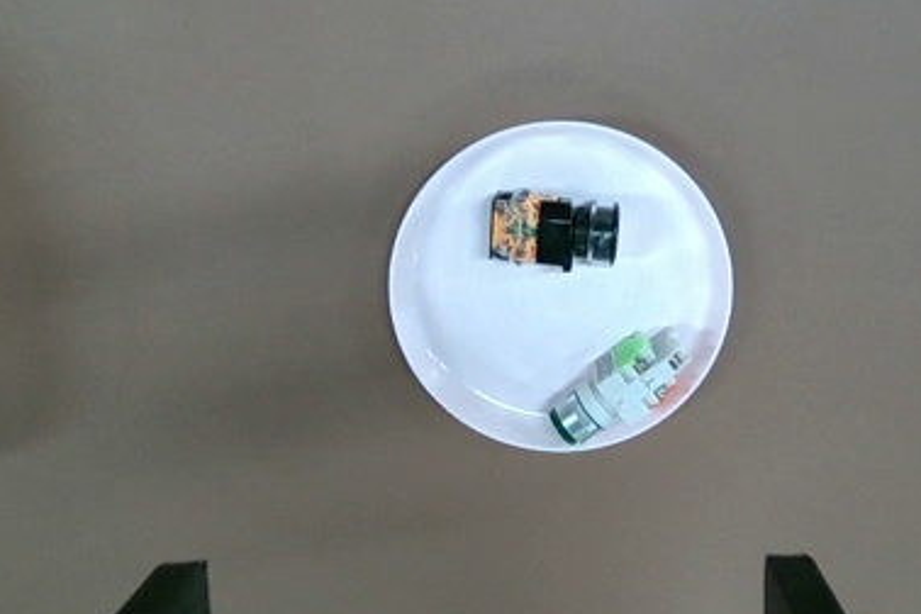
Hey, is the plate at <498, 337> within 21 centimetres of your fingertips right now? Write 1 for yes and 0 for no.
0
